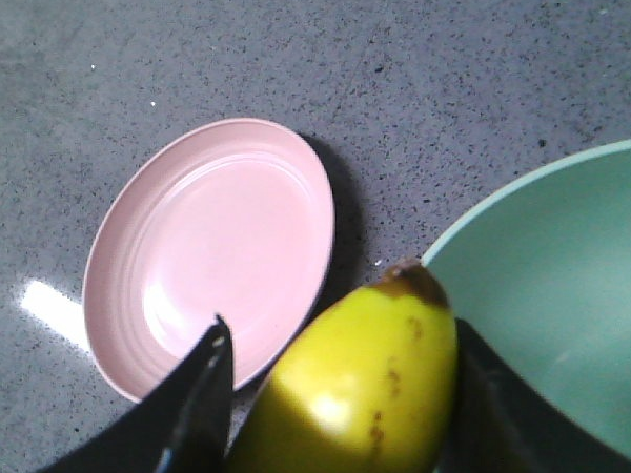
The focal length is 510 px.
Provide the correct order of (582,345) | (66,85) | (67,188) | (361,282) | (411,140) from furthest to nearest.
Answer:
(66,85), (67,188), (411,140), (361,282), (582,345)

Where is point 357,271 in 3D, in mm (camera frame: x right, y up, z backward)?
(24, -21, -302)

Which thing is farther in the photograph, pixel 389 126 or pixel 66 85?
pixel 66 85

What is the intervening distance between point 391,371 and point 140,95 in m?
0.45

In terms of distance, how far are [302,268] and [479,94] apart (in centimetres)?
15.2

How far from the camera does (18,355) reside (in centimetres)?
40.1

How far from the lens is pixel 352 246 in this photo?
1.018 ft

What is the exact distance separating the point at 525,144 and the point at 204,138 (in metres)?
0.22

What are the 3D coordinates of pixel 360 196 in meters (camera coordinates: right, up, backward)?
(0.028, 0.026, -0.323)

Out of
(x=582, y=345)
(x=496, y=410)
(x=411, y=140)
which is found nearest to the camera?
(x=496, y=410)

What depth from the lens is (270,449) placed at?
2.80 inches

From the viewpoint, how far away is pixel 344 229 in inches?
12.51

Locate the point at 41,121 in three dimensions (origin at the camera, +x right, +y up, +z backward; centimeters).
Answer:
(-27.8, 11.7, -52.9)

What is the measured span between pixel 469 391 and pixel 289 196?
257 mm

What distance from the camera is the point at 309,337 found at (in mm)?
96

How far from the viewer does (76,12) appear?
0.60 metres

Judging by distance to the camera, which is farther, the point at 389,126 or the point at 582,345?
the point at 389,126

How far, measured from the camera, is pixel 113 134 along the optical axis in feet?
1.53

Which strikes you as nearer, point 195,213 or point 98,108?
point 195,213

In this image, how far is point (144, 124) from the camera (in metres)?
0.45

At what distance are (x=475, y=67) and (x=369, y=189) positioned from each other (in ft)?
0.34

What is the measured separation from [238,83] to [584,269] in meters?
0.30

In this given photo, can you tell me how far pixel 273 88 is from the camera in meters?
0.40
